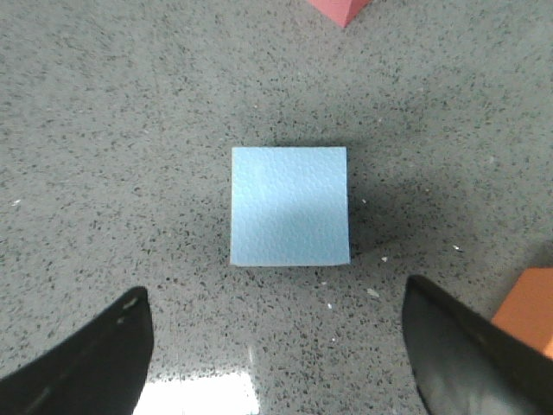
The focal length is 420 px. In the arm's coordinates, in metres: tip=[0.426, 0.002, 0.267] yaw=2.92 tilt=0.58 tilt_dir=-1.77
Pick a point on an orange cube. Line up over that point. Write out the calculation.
Orange cube: pixel (524, 315)
Going straight down, the gripper lands at: (287, 301)
Gap right in the image ≈ 0.129 m
Gap up in the image ≈ -0.009 m
Image right, in the arm's axes = (cos(yaw), sin(yaw)) = (cos(2.92), sin(2.92)) = (-0.976, 0.220)
Image up, in the arm's axes = (-sin(yaw), cos(yaw)) = (-0.220, -0.976)
Move = gap right × image right + gap up × image up = 0.129 × (-0.976, 0.220) + (-0.009) × (-0.220, -0.976) = (-0.124, 0.037) m
Target = tip + move = (0.426, 0.002) + (-0.124, 0.037) = (0.302, 0.039) m
Length of the move = √((-0.124)² + 0.037²) = 0.129 m
Lined up already (within 0.02 m)? 0.129 ≥ 0.02, so no
